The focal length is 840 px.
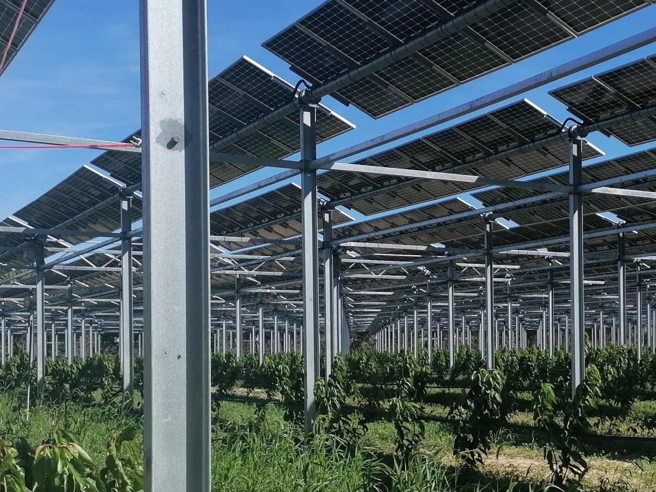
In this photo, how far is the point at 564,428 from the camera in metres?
7.80

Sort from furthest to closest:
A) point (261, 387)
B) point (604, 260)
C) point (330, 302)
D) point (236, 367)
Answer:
point (261, 387) > point (236, 367) > point (604, 260) > point (330, 302)

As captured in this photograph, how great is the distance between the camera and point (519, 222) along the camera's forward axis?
687 inches

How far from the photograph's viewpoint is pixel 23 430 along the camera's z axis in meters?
11.3

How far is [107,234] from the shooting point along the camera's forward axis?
1563cm

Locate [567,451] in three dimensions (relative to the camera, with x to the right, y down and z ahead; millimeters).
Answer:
(2218, 1912, 7478)

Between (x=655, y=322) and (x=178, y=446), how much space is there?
122 ft

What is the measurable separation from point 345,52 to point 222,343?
32.2m

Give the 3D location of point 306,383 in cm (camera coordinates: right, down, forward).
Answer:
(-25, 166, 1021)

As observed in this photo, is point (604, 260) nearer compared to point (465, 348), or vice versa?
point (604, 260)

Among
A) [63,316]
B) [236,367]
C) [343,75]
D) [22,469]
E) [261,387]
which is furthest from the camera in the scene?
[63,316]

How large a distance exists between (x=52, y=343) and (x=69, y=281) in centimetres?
2330

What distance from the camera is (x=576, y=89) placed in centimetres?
1009

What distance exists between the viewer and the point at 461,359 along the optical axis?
24.1 m

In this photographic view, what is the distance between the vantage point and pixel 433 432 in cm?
1305

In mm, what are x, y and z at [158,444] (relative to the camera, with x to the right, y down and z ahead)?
(-535, 639, 2758)

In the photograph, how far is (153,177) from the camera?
2.85m

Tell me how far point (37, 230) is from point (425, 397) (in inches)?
328

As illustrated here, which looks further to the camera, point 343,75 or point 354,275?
point 354,275

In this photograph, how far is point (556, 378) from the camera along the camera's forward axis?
19.3 meters

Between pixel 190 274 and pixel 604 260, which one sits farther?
pixel 604 260

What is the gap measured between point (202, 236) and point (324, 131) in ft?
26.3

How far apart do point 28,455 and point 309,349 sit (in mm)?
4771
